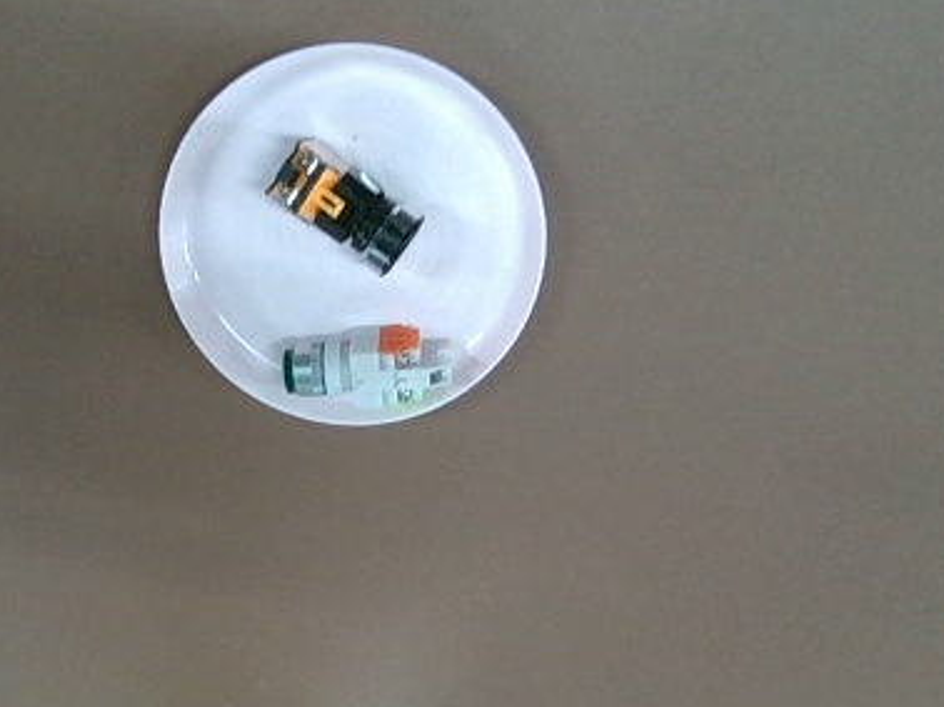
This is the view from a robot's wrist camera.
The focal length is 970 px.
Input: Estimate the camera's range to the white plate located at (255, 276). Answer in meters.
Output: 0.481 meters
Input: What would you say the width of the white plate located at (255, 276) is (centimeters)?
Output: 18.4 centimeters
